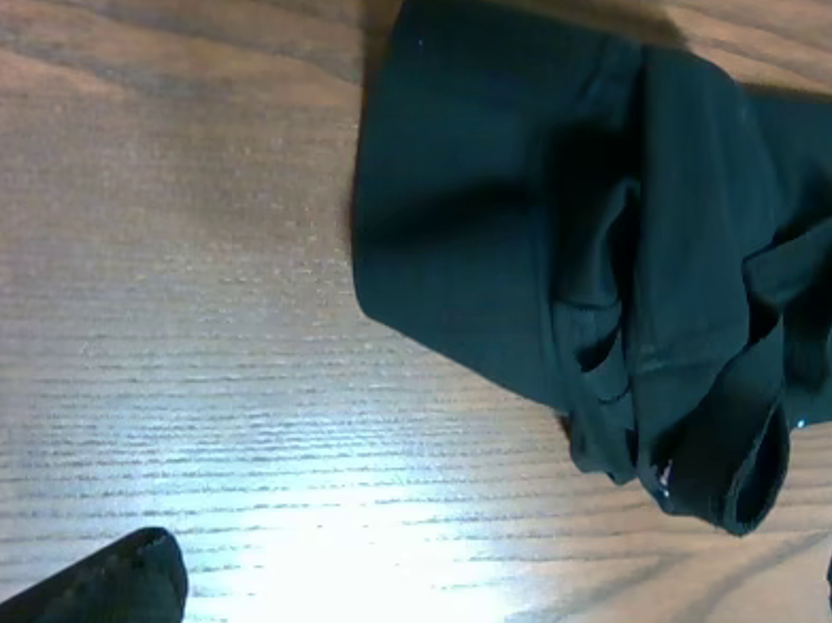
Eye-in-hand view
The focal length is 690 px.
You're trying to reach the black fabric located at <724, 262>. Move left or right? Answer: right
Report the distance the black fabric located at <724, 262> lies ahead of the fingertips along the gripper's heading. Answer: about 12.8 centimetres
